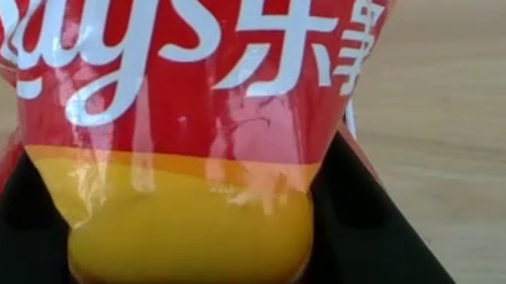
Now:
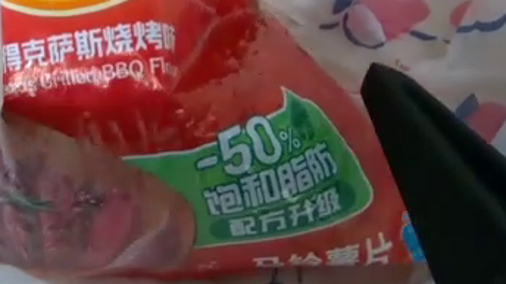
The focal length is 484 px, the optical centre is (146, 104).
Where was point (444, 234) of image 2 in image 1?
on the gripper
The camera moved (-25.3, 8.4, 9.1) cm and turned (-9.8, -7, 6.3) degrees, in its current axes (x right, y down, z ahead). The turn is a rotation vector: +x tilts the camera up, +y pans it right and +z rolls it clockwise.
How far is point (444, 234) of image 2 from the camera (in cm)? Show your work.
In image 1: it moves with the camera, so can't triangulate
Estimated depth ≈ 8.9 cm
